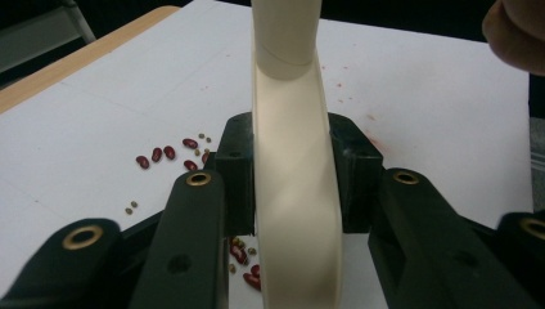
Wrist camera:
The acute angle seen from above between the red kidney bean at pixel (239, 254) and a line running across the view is 44°.
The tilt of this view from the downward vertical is 42°.
